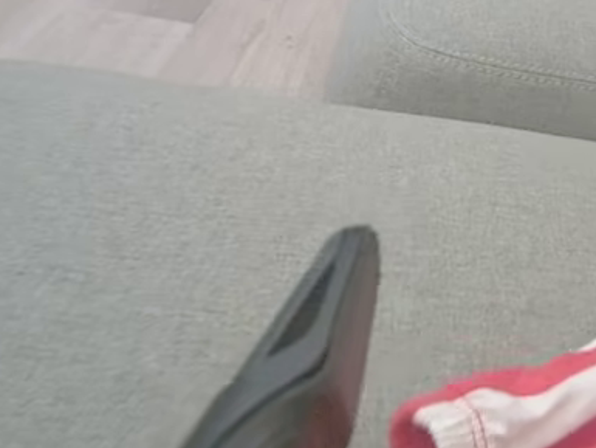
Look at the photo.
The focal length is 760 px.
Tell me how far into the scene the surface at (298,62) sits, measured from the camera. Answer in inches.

Approx. 46.1 inches.

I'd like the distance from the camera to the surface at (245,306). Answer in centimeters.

Approx. 27.6 centimeters.

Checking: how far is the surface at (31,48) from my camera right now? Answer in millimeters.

Approx. 1140 millimeters.

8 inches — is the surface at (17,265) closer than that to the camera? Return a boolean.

False

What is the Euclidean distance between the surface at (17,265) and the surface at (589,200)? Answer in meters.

Approx. 0.231 meters.

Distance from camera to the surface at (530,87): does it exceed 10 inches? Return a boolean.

True

